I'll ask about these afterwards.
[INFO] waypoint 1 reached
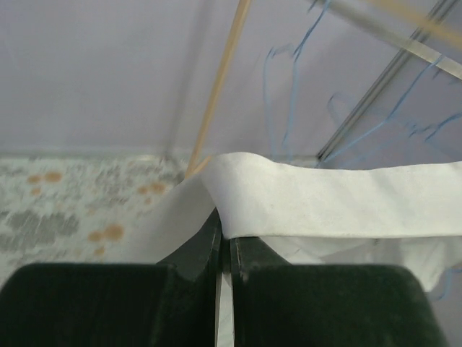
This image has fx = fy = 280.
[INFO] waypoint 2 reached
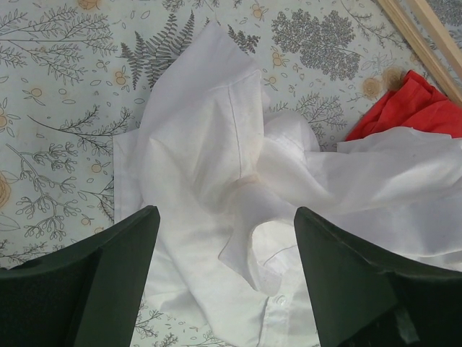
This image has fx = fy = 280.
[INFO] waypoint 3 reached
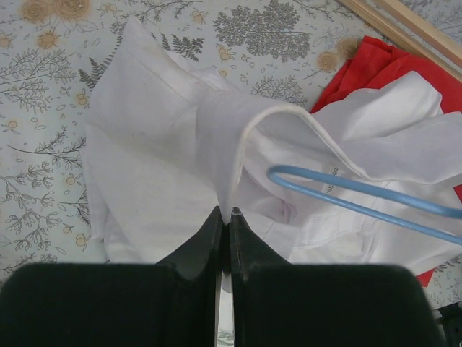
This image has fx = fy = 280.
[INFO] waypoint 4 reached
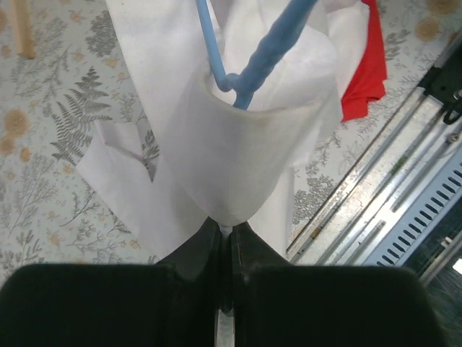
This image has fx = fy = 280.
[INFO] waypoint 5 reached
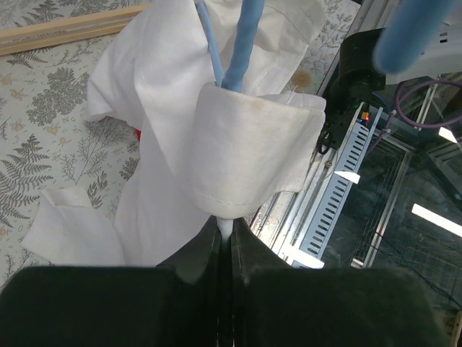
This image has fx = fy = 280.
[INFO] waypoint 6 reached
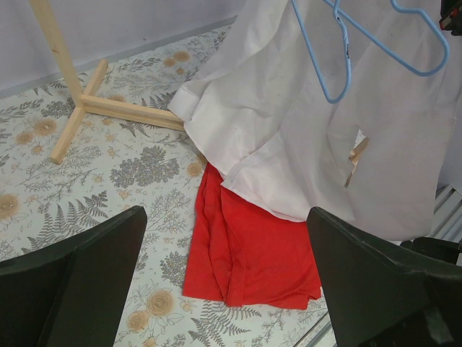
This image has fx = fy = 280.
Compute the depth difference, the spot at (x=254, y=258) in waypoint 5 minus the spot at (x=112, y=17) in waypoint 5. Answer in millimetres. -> -423
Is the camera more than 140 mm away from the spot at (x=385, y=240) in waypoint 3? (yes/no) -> yes
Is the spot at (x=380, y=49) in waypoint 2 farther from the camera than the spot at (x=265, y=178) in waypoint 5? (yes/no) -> yes
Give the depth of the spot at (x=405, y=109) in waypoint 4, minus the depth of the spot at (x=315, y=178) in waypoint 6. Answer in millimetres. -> -119
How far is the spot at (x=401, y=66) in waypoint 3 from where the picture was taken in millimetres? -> 369
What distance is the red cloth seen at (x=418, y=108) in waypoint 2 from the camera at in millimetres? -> 375
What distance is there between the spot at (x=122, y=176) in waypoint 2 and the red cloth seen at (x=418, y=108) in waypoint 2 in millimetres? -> 386
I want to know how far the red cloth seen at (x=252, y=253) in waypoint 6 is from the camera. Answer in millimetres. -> 484
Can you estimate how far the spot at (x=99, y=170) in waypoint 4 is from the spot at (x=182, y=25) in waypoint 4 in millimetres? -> 355
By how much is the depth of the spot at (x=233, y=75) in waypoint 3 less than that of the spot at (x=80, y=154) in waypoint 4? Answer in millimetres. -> 82
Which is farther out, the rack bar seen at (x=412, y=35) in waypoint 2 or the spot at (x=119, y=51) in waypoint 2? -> rack bar seen at (x=412, y=35) in waypoint 2
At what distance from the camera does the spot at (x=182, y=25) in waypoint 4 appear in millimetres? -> 141
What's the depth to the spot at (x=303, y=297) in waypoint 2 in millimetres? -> 297
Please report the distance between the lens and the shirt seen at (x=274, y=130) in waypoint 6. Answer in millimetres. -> 563
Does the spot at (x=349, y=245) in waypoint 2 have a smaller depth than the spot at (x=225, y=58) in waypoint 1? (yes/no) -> yes
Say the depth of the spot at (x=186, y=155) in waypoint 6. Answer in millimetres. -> 581
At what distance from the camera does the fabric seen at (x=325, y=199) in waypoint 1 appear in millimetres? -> 126
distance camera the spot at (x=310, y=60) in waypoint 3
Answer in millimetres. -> 380
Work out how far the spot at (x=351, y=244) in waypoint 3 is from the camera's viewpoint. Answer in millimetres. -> 274
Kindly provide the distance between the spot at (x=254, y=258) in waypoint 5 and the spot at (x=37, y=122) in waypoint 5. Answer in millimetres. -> 549
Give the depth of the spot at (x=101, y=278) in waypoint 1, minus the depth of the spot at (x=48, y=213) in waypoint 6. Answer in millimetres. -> -448
